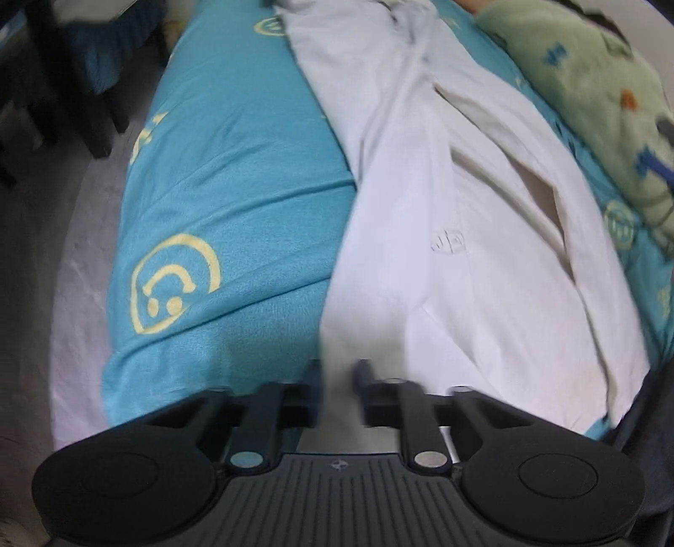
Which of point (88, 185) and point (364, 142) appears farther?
point (88, 185)

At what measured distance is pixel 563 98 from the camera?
1.271ft

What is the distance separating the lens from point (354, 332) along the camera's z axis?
0.494 feet

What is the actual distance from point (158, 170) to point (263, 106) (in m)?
0.102

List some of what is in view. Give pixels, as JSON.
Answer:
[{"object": "pale white-blue trousers", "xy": [442, 235]}]

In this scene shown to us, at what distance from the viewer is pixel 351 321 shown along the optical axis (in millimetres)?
152

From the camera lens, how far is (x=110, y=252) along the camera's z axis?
578 mm

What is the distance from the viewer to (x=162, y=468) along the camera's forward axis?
4.9 centimetres

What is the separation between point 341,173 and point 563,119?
0.479 m

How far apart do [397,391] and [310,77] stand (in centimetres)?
27.1

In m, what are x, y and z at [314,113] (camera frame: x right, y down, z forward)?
(-0.023, -0.144, 0.234)

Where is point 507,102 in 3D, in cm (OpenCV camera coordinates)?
(17.7, -19.7, 26.3)

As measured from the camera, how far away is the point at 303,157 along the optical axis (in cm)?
21.5

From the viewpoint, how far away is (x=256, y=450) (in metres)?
0.062

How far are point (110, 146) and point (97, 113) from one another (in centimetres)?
12.2

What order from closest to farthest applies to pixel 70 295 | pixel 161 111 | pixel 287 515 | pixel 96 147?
pixel 287 515, pixel 161 111, pixel 70 295, pixel 96 147

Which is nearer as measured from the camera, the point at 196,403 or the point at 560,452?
the point at 560,452

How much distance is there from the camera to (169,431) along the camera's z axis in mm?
64
